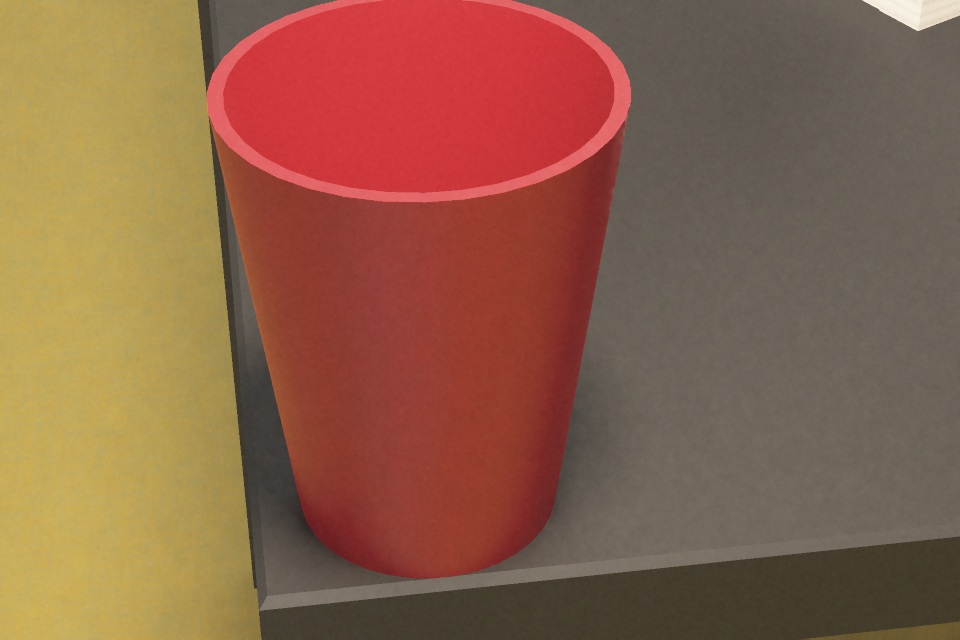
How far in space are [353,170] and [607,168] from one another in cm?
7.4

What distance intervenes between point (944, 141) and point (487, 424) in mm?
222

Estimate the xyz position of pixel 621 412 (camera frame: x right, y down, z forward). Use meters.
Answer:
(0.032, 0.021, 0.444)

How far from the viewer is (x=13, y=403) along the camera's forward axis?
1743 millimetres

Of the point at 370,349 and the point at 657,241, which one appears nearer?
the point at 370,349

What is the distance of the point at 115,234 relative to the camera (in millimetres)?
1963

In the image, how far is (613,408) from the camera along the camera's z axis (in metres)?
0.445

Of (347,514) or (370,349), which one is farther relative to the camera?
(347,514)

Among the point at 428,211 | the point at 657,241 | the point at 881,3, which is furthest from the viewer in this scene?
the point at 881,3

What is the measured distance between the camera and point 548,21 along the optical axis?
1.262 feet

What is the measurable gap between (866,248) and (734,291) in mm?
41

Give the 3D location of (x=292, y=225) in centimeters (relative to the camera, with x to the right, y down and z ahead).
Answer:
(-3.3, -1.7, 34.4)

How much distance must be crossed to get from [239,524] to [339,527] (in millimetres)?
1234

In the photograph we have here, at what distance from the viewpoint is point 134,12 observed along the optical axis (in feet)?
7.722

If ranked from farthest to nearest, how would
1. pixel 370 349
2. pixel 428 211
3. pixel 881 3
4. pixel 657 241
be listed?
pixel 881 3 > pixel 657 241 > pixel 370 349 > pixel 428 211

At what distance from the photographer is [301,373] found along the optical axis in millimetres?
372

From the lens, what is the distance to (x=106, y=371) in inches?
70.11

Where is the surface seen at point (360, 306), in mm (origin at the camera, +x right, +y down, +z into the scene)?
(-22, -2, 350)

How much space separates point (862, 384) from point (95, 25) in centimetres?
198.8

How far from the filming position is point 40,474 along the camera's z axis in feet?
5.462

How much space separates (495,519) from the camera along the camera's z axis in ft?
1.289

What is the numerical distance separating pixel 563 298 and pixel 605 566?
0.229 feet
